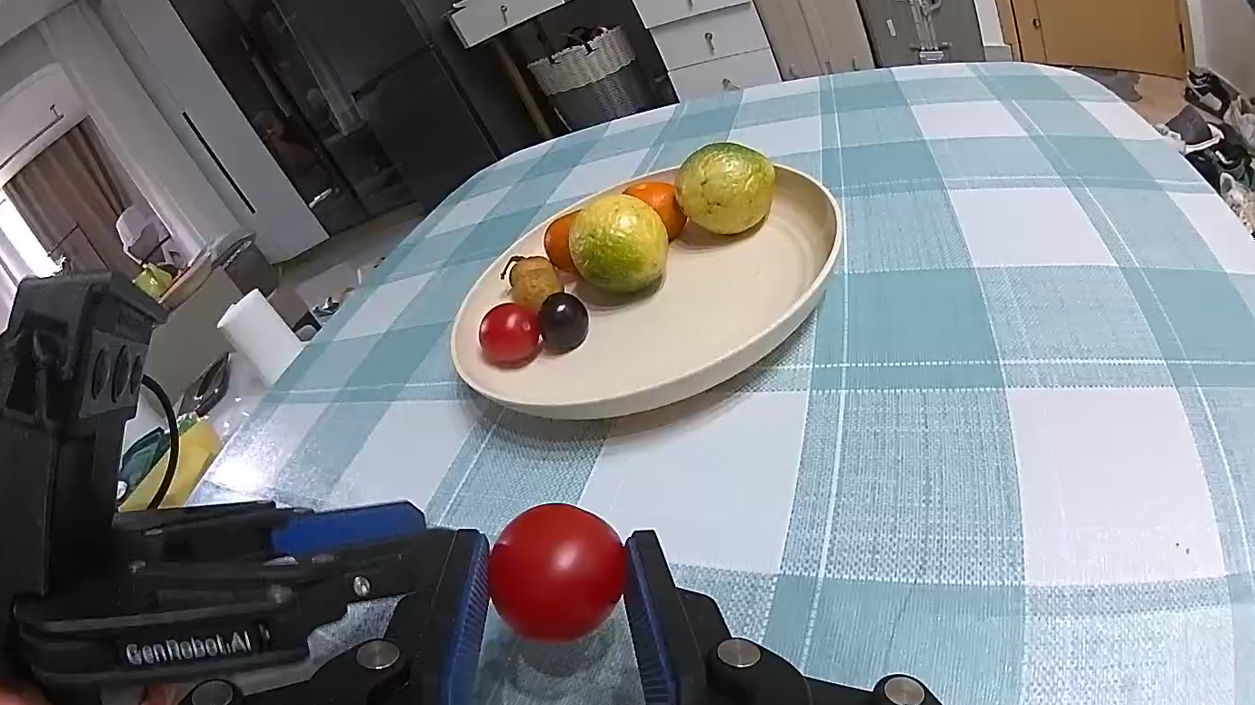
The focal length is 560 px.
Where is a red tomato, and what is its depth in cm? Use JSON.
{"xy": [555, 565], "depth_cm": 11.0}
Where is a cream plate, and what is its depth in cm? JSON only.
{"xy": [732, 299], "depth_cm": 24.0}
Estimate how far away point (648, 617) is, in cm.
8.7
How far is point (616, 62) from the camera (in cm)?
155.7
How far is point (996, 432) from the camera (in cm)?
13.7
